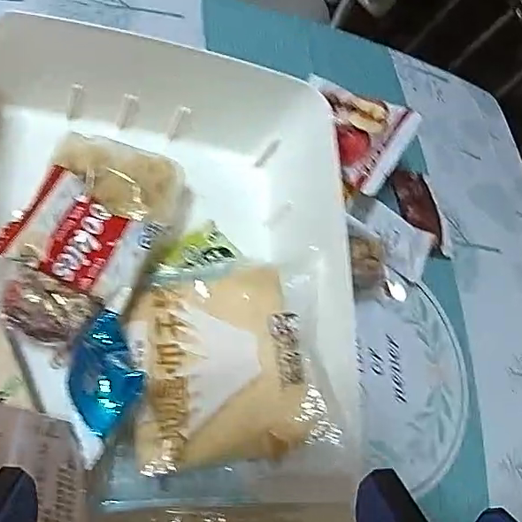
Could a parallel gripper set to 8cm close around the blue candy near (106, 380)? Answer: yes
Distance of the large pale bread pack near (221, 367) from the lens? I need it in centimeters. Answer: about 27.1cm
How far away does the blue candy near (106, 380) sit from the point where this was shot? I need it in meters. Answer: about 0.259m
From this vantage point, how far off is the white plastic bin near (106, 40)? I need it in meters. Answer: about 0.295m
